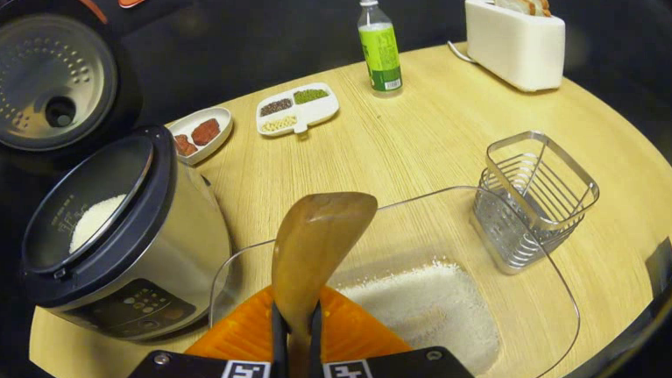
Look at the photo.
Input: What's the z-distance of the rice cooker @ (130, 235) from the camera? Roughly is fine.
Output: Roughly 15 cm.
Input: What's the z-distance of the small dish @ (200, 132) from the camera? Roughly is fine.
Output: Roughly 53 cm.
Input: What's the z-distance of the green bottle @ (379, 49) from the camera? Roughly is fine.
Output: Roughly 41 cm.
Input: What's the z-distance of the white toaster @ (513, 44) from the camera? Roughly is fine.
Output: Roughly 35 cm.
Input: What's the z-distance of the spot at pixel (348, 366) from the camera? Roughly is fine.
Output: Roughly 7 cm.
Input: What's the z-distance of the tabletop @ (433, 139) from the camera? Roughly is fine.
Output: Roughly 38 cm.
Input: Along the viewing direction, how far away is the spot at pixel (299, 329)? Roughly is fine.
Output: Roughly 10 cm.
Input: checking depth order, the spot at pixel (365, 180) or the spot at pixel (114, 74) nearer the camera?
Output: The spot at pixel (114, 74).
